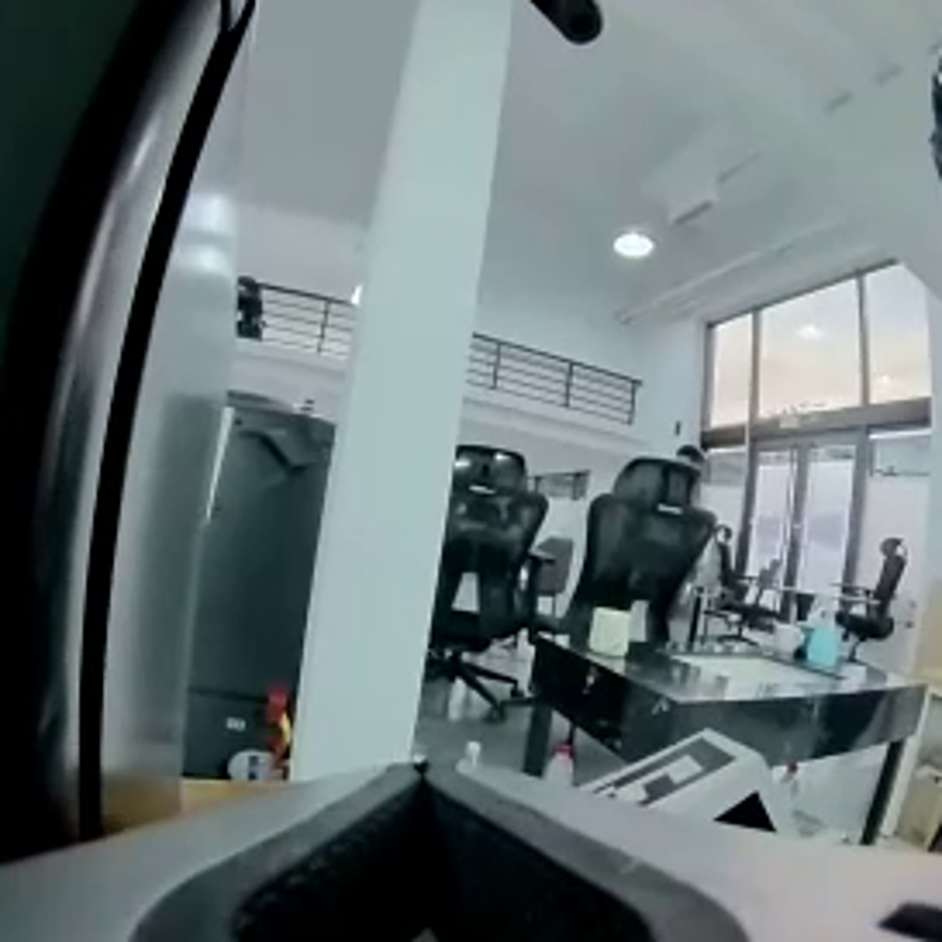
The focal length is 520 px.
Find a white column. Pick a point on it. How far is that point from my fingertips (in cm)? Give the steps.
Where the fingertips would meet: pixel (447, 751), depth ≈ 11.0 cm
White column: pixel (422, 398), depth ≈ 95.8 cm
Forward = object depth - fingertip depth = 95.8 - 11.0 = 84.8 cm
Right of the fingertips ≈ 1.3 cm
Down from the fingertips ≈ -26.7 cm
Total distance = √(forward² + right² + down²) = √(84.8² + 1.3² + (-26.7)²) = 88.9 cm
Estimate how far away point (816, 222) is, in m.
4.42
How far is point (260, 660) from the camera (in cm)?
131.6
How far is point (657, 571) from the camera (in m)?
1.75
